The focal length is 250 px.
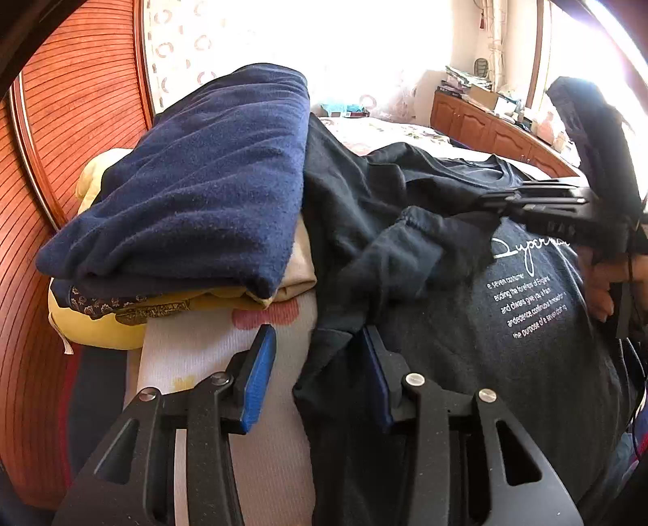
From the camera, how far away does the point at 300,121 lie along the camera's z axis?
6.13 inches

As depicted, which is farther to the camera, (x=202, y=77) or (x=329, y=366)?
(x=202, y=77)

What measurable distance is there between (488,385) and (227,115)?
0.24 m

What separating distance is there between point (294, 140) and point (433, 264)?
0.11 metres

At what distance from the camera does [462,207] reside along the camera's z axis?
0.556ft

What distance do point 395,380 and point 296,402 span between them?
0.161 feet

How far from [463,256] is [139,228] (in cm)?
18.5

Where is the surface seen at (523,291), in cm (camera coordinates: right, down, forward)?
(15.5, 1.5, 14.1)

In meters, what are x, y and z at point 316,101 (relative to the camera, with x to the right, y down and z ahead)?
(-0.013, -1.278, 1.569)

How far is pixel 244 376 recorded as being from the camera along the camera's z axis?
82 mm

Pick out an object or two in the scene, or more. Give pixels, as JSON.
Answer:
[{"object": "window", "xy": [587, 61]}]

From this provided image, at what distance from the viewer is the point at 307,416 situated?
9.8 centimetres

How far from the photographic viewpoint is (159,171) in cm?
11.3

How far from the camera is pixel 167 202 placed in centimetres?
9.1

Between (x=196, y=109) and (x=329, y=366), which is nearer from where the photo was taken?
(x=329, y=366)

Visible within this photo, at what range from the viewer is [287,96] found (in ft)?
0.58

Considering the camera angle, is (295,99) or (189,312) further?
(295,99)

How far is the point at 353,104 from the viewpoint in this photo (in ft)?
5.20
